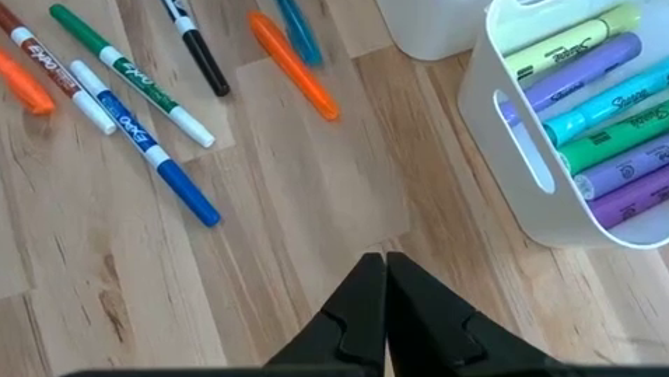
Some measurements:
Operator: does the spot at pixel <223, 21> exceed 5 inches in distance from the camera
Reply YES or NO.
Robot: YES
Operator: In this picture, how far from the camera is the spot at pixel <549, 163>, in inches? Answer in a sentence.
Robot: The camera is 8.2 inches from the spot at pixel <549, 163>.
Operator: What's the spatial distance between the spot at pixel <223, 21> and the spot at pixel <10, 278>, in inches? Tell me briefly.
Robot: About 7.9 inches, straight-line.
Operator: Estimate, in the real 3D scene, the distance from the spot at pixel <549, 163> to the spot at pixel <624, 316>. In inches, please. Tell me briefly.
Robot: Best guess: 5.0 inches.
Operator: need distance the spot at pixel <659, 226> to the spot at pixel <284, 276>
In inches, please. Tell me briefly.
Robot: Close to 8.1 inches.
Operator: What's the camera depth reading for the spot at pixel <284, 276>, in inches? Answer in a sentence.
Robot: It's about 10.4 inches away.
